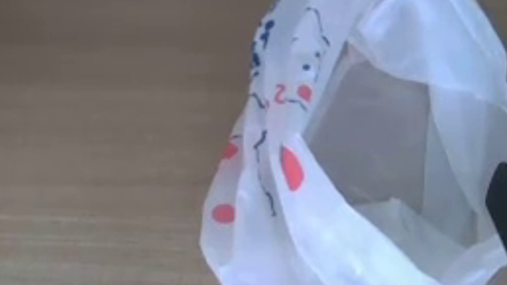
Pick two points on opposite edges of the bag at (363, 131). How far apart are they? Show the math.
Actual size ≈ 22.9 cm
Edges: (263, 20), (492, 275)
Size in pixels = √((492 - 263)² + (275 - 20)²) = 343 px
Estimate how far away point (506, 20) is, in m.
0.606
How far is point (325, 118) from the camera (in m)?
0.532
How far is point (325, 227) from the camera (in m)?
0.374
